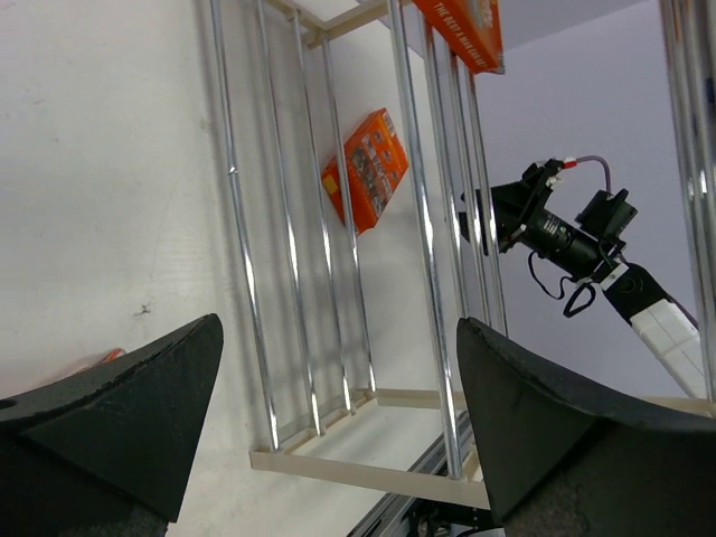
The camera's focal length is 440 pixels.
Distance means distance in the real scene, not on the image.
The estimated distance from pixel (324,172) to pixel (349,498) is 38.2 cm.
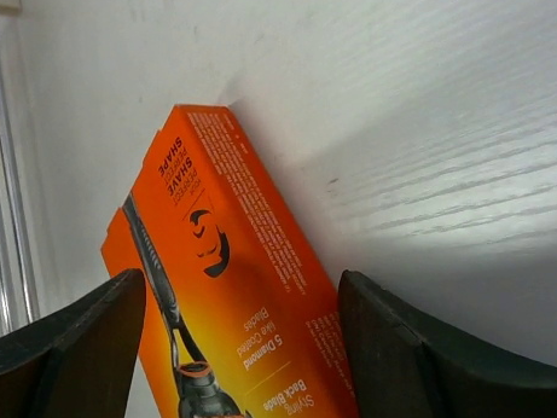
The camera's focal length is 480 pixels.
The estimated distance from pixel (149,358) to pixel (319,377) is 9.3 cm.
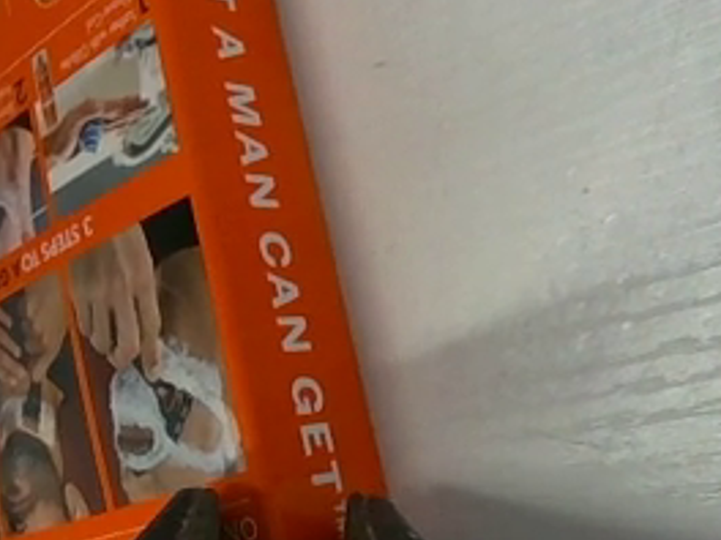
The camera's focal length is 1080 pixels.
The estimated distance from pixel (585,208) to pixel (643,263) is 1.0 cm.
